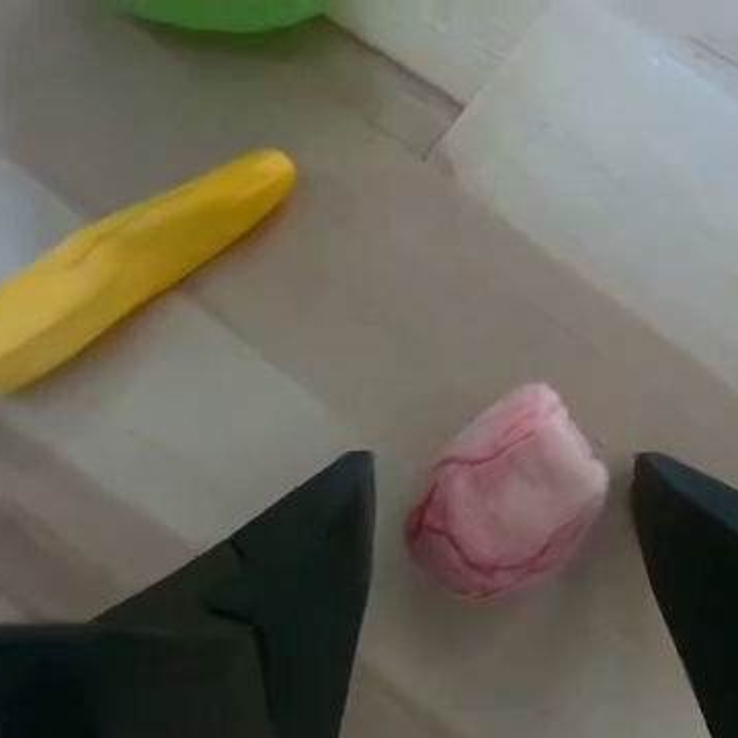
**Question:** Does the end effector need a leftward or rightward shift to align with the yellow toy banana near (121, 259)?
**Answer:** left

